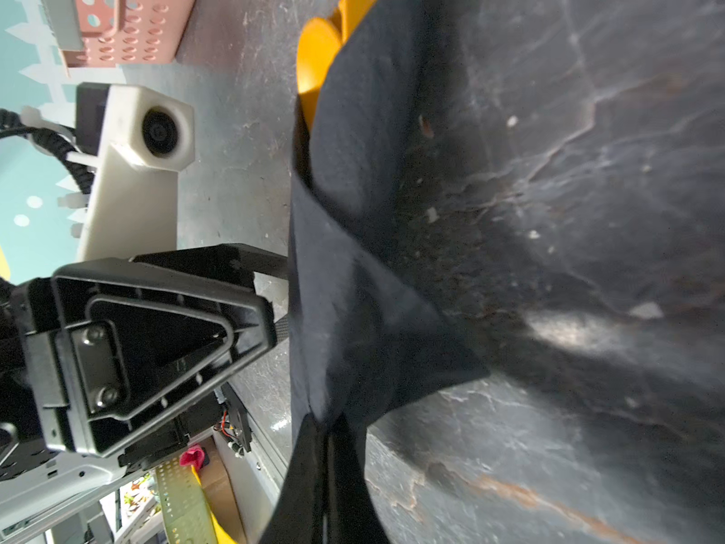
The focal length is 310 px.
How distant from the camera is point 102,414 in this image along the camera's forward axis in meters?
0.097

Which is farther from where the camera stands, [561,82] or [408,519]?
[408,519]

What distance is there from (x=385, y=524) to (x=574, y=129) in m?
0.199

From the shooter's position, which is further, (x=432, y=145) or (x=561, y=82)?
(x=432, y=145)

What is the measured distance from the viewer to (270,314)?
9.2 cm

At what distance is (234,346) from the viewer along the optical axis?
0.093m

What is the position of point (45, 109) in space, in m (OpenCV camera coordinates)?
(-0.583, -0.280, 0.480)

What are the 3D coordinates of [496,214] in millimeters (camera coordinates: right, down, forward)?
(35, -15, 86)

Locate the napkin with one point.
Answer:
[350, 282]

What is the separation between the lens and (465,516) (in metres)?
0.128

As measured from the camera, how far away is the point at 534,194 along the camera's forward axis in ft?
0.257

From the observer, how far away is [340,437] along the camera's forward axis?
81 millimetres

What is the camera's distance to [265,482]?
0.399m

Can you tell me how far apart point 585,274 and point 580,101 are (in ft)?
0.114

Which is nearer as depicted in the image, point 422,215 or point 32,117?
point 422,215

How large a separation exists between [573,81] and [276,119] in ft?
0.428

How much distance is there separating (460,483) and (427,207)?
0.100 metres

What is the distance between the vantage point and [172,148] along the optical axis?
0.138 metres
